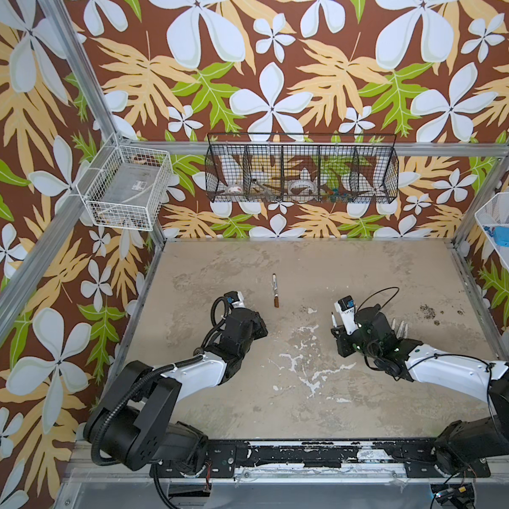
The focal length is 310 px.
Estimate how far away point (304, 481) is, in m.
0.740
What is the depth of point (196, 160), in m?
0.988
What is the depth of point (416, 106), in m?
0.867
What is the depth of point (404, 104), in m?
0.860
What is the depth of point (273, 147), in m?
0.927
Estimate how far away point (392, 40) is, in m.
0.740
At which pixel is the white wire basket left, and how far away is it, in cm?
(127, 188), 86.9 cm
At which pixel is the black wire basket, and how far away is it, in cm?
(283, 167), 98.3 cm
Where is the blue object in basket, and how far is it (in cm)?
(504, 236), 87.3 cm
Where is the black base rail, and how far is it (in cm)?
(375, 459), 76.7 cm
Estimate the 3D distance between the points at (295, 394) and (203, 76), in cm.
88.1
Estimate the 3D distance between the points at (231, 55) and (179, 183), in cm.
44.2
